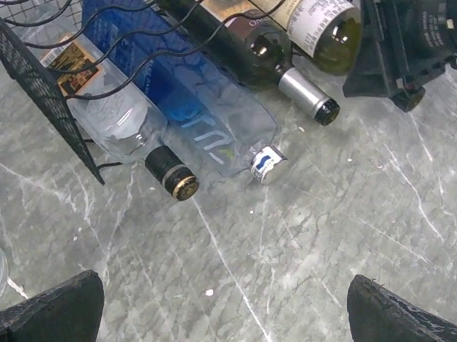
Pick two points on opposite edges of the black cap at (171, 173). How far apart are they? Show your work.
True span ~ 5.6 cm
Opposite edges: (151, 152), (192, 195)
Span in the image = sqrt((192 - 151)**2 + (195 - 152)**2) = 59 px
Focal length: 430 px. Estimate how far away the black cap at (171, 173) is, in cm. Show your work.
Depth = focal length * true span / span in the image = 430 * 5.6 / 59 = 40.8 cm
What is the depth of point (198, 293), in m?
0.410
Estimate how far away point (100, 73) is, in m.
0.419
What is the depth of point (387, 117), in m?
0.527
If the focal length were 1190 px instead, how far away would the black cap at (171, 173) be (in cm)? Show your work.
Depth = focal length * true span / span in the image = 1190 * 5.6 / 59 = 112.9 cm
